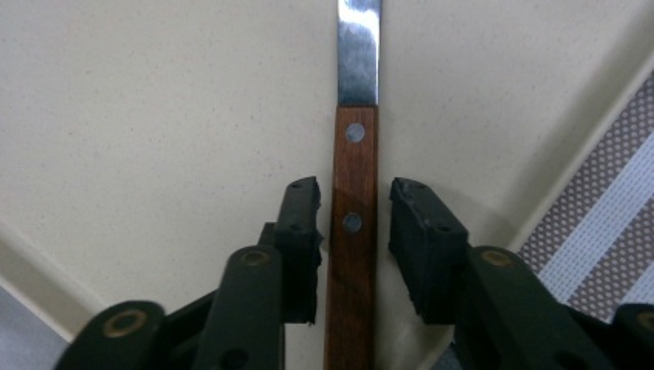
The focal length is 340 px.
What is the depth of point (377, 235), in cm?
9.4
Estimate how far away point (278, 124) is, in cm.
11.9
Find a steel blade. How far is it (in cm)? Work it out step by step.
Pixel: (358, 67)
Edges: (338, 52), (378, 52)
Size in the image = 378 - 338 = 40 px
Actual size ≈ 1.3 cm
Depth = focal length × actual size / size in the image = 340 × 1.3 / 40 = 11.1 cm
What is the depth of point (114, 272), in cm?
13.0
